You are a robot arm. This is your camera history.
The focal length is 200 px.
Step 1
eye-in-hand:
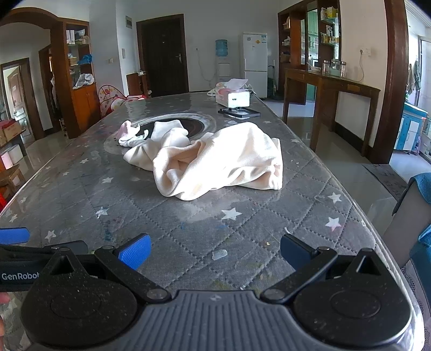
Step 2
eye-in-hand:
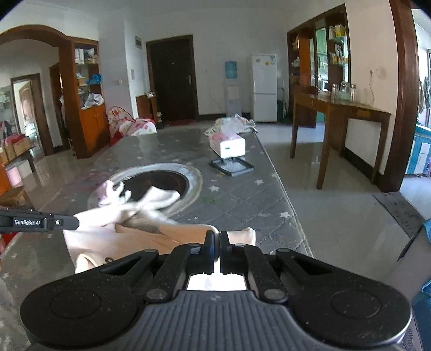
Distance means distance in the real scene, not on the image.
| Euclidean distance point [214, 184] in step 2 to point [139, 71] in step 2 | 4.03m. |
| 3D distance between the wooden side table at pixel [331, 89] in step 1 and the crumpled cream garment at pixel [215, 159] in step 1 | 1.64m. |
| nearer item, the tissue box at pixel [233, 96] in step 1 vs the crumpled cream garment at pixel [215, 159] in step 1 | The crumpled cream garment. |
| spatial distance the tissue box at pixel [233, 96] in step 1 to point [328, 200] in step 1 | 0.50m. |
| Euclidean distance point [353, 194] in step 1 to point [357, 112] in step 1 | 1.15m. |
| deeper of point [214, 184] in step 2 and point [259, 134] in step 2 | Point [259, 134] in step 2. |
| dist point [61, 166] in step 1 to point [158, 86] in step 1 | 4.34m. |
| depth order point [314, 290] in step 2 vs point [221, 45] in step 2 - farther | Point [221, 45] in step 2. |
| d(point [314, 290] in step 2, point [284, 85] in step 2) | 4.49m. |
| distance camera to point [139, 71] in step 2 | 3.37m. |
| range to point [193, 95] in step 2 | 4.08m. |
